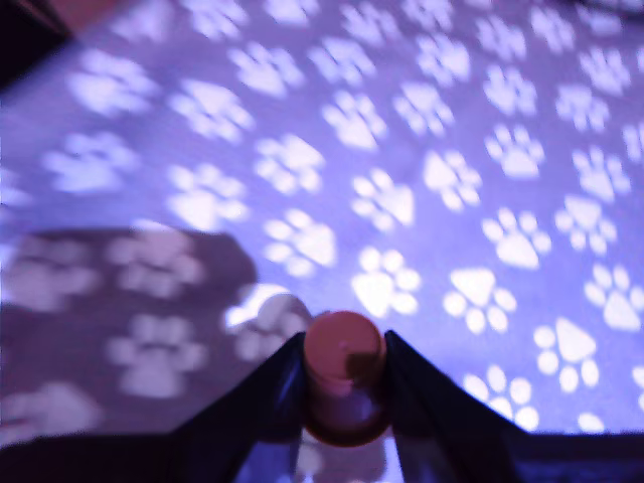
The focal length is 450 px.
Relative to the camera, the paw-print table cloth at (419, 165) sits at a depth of 9.1 inches.
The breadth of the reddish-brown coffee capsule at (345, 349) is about 0.7 inches.
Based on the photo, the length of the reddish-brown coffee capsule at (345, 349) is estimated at 1.3 inches.
